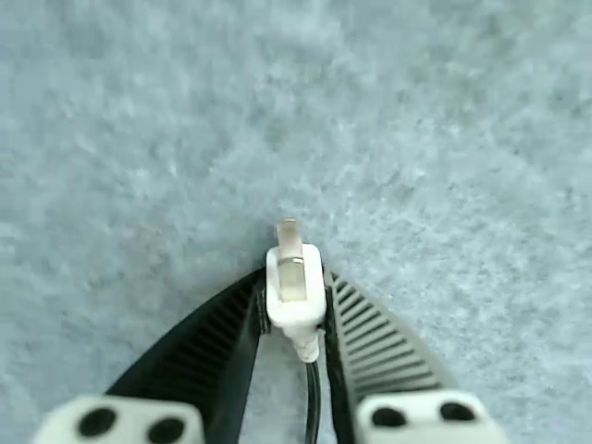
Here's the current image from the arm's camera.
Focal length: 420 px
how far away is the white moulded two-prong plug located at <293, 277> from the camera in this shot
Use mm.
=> 105 millimetres.
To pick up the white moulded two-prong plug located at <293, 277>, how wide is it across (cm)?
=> 1.5 centimetres.
